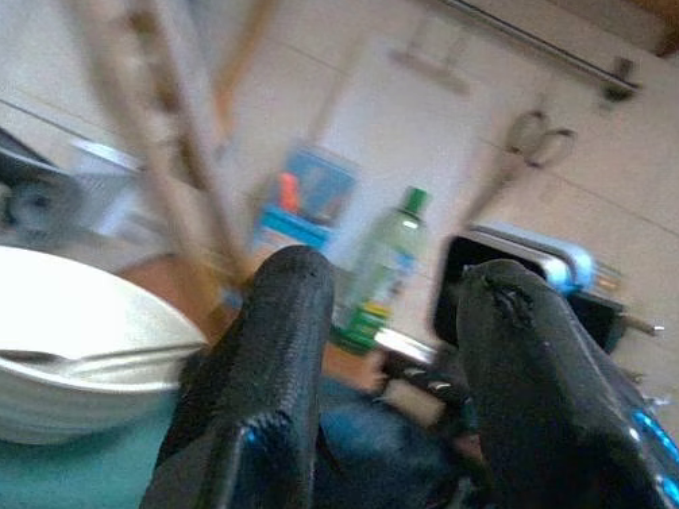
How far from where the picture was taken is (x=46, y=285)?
1.214ft

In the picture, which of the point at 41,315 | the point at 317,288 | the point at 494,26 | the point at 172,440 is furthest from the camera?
the point at 494,26

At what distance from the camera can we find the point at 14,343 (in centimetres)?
34.7

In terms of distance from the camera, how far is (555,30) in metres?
0.796

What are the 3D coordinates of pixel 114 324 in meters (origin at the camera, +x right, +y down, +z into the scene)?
(-0.157, 0.049, 0.382)

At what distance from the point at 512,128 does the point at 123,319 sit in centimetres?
64.3

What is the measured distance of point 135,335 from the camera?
38.0 centimetres

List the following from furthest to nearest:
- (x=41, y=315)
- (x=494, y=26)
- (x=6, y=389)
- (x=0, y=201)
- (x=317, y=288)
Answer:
(x=494, y=26) → (x=0, y=201) → (x=41, y=315) → (x=6, y=389) → (x=317, y=288)

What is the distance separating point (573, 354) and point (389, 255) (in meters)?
0.691

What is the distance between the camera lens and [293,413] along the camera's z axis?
0.062 metres

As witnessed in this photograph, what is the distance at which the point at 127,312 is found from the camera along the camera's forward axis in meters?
0.386

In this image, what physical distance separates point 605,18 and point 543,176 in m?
0.254

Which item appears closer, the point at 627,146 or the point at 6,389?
the point at 6,389

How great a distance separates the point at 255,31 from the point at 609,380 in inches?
32.60

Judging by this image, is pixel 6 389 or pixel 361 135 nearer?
pixel 6 389

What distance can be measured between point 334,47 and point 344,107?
0.090m

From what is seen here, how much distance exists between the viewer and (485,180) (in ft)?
2.709

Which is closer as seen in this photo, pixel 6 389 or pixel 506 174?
pixel 6 389

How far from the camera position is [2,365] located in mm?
232

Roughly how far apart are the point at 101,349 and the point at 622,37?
827mm

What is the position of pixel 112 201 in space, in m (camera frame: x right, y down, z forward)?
(-0.274, -0.063, 0.655)

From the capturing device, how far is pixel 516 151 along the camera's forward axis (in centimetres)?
81.9

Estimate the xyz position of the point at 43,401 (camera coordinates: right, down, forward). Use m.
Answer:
(-0.135, 0.067, 0.250)
